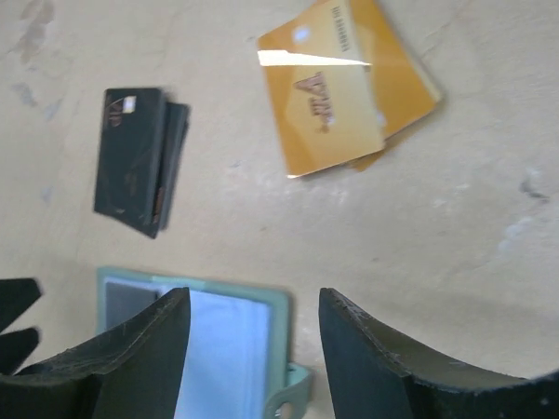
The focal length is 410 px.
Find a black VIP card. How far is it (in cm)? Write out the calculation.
Location: (133, 114)
Edge pixels: (123, 221), (137, 89)
Apparent size = √((137 − 123)² + (221 − 89)²) = 133 px
Actual size ≈ 9.2 cm
Depth = focal length × actual size ÷ apparent size = 410 × 9.2 ÷ 133 = 28.4 cm
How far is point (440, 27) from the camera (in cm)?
19.6
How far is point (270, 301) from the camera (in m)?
0.24
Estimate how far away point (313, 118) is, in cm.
21.8
